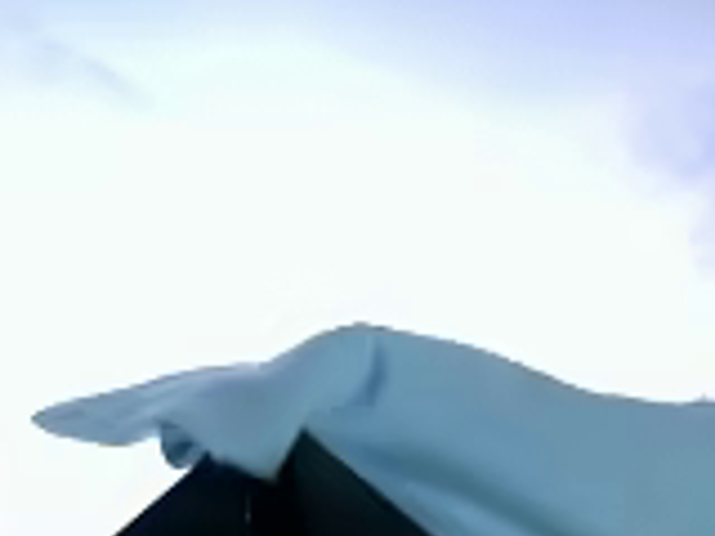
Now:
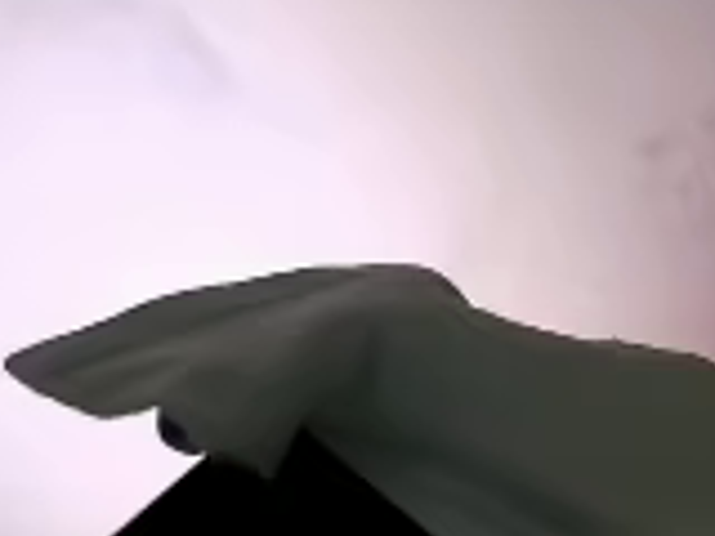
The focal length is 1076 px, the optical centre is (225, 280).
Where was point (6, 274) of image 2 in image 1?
[149, 254]
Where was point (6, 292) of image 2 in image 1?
[150, 266]
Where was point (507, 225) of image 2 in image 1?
[494, 184]
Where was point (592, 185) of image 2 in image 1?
[550, 151]
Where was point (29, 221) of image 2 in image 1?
[162, 216]
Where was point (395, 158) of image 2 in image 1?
[408, 148]
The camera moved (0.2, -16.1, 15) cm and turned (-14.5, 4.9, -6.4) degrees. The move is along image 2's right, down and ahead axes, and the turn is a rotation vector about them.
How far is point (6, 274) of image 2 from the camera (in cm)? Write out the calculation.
In image 1: (149, 254)
Lens distortion: small
Without the rotation = (149, 254) rotated by (14.5, -4.9, 6.4) degrees = (70, -42)
Shift in y = -42 − 274 = -316 px
Pixels from centre = -42 − 280 = -322 px
Depth = (focal length × move down − pixels from centre × move ahead) / shift = (1076 × (-16.1) − (-322) × 15) / (-316) = (-17323.6 − (-4830)) / (-316) = -12493.6 / (-316) = 39.5 cm
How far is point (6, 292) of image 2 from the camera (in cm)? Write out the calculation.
In image 1: (150, 266)
Lens distortion: small
Without the rotation = (150, 266) rotated by (14.5, -4.9, 6.4) degrees = (70, -29)
Shift in y = -29 − 292 = -321 px
Pixels from centre = -29 − 280 = -309 px
Depth = (focal length × move down − pixels from centre × move ahead) / shift = (1076 × (-16.1) − (-309) × 15) / (-321) = (-17323.6 − (-4635)) / (-321) = -12688.6 / (-321) = 39.5 cm
